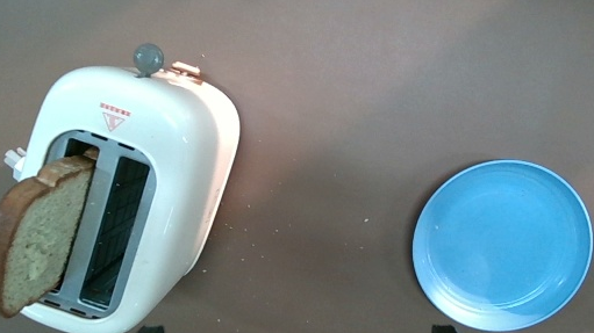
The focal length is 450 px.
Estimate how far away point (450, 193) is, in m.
0.505
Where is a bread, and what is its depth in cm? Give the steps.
Location: (30, 230)
Opposite edges: (5, 316), (50, 162)
Size in the image = sqrt((50 - 5)^2 + (316 - 162)^2) = 160 px
True size ≈ 10.9 cm
Depth = focal length * true size / size in the image = 450 * 10.9 / 160 = 30.7 cm
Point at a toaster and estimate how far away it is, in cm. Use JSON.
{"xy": [163, 128], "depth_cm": 34.2}
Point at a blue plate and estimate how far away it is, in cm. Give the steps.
Location: (503, 240)
Opposite edges: (413, 245), (592, 245)
Size in the image = 592 - 413 = 179 px
True size ≈ 19.9 cm
Depth = focal length * true size / size in the image = 450 * 19.9 / 179 = 50.0 cm
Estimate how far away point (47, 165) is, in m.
0.322
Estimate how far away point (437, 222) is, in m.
0.515
